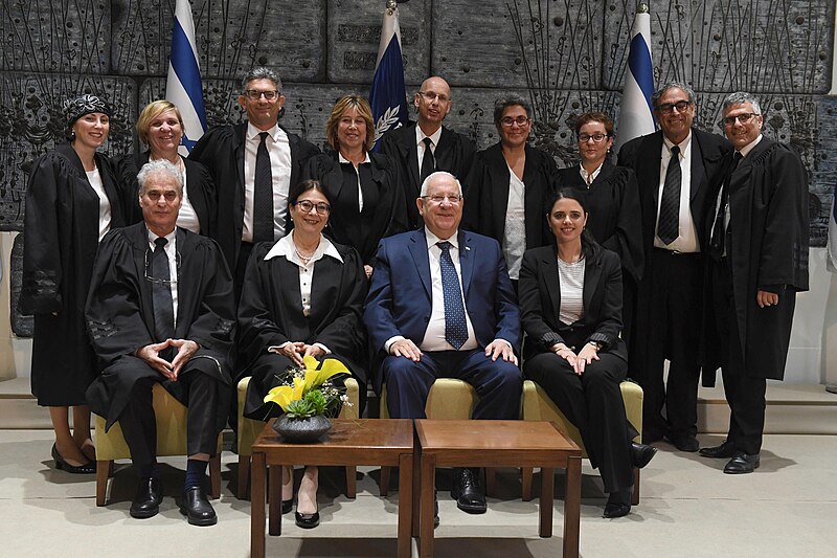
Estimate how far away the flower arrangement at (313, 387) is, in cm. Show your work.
Edges: (264, 398), (346, 397)
True size ≈ 28.9 cm
Apparent size = √((346 − 264)² + (398 − 397)²) = 82 px
Focal length ≈ 890 px
Distance = focal length × true size / apparent size = 890 × 28.9 / 82 = 313.7 cm
